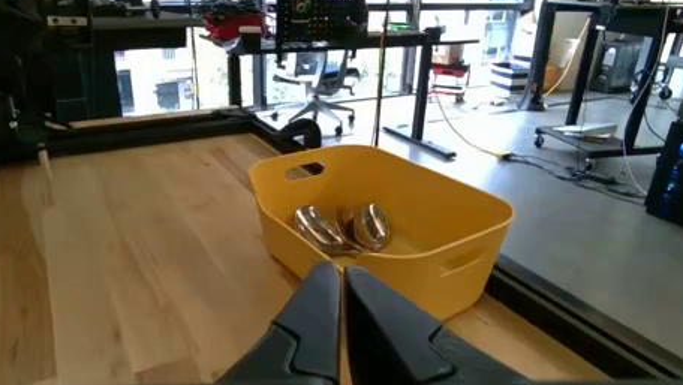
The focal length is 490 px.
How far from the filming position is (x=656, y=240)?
2375 millimetres

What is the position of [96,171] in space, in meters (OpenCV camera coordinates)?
(-0.320, -0.027, 0.610)

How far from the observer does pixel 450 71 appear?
4.467 metres

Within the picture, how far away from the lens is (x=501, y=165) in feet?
10.675

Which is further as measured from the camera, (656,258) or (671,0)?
(671,0)

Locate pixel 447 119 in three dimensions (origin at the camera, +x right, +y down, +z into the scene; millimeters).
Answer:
(857, -601, 4083)

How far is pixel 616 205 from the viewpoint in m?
2.723

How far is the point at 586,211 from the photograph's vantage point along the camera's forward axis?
2.643 m

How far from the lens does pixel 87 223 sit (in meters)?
0.481

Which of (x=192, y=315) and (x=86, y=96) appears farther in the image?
(x=86, y=96)

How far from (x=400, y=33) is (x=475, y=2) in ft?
7.539

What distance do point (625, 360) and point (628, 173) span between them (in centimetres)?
326.3

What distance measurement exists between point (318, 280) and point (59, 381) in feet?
0.925

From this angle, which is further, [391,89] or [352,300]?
[391,89]

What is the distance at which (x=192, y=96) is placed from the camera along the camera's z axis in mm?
3480

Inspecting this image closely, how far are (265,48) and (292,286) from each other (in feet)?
7.348

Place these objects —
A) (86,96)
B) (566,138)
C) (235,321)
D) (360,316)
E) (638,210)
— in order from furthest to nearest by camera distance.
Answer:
(566,138) → (86,96) → (638,210) → (235,321) → (360,316)

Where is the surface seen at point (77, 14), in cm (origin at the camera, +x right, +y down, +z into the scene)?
(-29.9, -20.2, 52.7)

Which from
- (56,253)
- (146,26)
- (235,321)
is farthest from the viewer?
(146,26)

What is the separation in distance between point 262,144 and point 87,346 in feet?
1.540

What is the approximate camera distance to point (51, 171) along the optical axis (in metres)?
0.602

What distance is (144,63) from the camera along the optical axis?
131.60 inches

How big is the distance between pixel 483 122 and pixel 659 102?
4.095 feet
